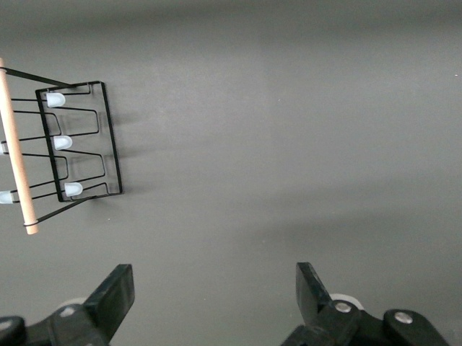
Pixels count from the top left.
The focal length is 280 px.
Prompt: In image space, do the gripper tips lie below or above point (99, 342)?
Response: In the picture, the gripper tips are above point (99, 342).

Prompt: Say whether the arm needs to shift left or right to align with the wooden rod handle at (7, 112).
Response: Going by the photo, left.

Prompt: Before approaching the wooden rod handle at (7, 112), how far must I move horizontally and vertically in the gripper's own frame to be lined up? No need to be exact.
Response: It's 0.31 meters left and 0.13 meters up.

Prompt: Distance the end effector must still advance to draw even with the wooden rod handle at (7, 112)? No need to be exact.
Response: Approx. 0.24 meters.

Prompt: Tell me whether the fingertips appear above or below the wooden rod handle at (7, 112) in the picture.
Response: In the picture, the fingertips are below the wooden rod handle at (7, 112).

